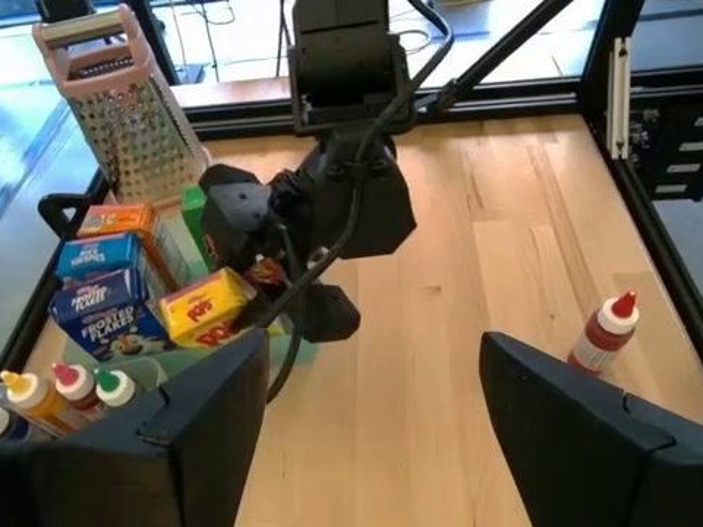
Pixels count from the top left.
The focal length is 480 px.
Which direction in the image should the bottle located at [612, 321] move to be in line with the gripper? Say right or left.
Answer:
Left.
With the bottle as the goal, is the required motion of the box located at [101, 309] to the left or to the right in the image?
Answer:
Right.
After a forward step of 200 mm, would the gripper's fingertips sit beyond the bottle? True or false?
Answer:
False.
